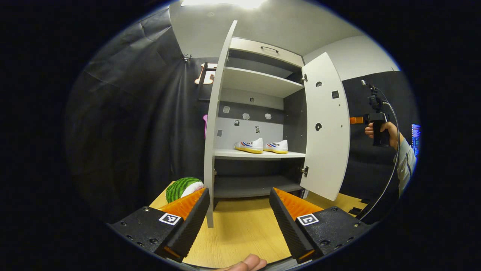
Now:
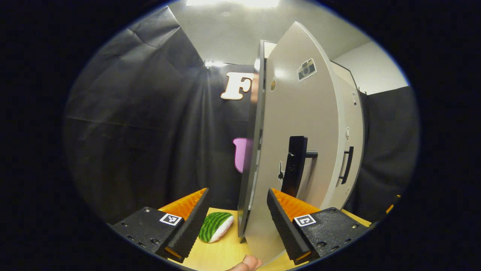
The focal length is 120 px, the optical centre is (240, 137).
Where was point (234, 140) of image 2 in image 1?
[204, 117]
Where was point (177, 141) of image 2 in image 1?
[155, 115]
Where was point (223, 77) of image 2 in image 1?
[197, 67]
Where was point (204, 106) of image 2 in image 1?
[180, 90]
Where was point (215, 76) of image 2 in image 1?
[191, 66]
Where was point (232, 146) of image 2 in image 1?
[202, 122]
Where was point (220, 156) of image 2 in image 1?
[191, 132]
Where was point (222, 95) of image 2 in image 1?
[196, 81]
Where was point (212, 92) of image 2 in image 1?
[187, 78]
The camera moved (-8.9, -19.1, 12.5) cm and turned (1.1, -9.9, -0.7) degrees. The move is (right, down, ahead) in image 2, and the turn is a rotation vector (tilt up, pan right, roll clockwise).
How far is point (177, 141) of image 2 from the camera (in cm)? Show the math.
Match in image 1: (155, 115)
Lens distortion: too large to triangulate
Depth by eye ≈ 65.4 cm
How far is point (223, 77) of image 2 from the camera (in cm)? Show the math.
Match in image 1: (197, 67)
Lens distortion: too large to triangulate
Depth by eye ≈ 88.6 cm
